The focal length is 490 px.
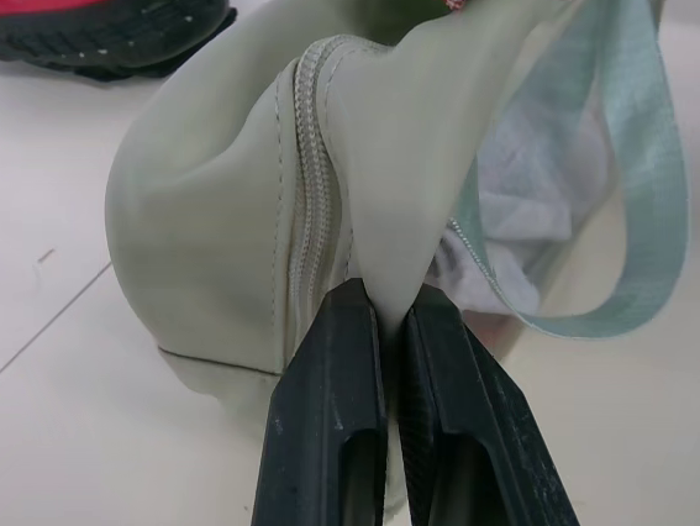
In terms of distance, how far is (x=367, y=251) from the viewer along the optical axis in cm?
8.4

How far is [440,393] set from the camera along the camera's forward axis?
0.065 meters

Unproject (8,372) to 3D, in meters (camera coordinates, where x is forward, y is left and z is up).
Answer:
(0.225, 0.162, -0.052)

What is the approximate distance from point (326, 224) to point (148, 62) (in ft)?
0.947

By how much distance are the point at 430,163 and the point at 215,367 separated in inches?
3.54

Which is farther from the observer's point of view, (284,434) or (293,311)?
(293,311)

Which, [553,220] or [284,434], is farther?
[553,220]

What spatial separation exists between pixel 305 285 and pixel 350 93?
0.141 feet

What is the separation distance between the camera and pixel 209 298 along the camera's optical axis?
11.7 cm

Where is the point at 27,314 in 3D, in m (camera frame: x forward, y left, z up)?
(0.243, 0.164, -0.026)

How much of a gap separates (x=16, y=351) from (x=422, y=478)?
23.9 cm

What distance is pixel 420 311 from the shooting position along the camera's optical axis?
78 millimetres

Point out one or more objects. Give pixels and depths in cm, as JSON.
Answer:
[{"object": "zip track", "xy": [311, 208], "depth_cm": 9.8}]

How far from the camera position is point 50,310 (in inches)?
9.60

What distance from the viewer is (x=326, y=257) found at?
0.105m

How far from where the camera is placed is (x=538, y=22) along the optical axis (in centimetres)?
9.5

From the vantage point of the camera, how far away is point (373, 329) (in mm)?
73

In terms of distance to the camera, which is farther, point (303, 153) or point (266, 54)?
point (266, 54)
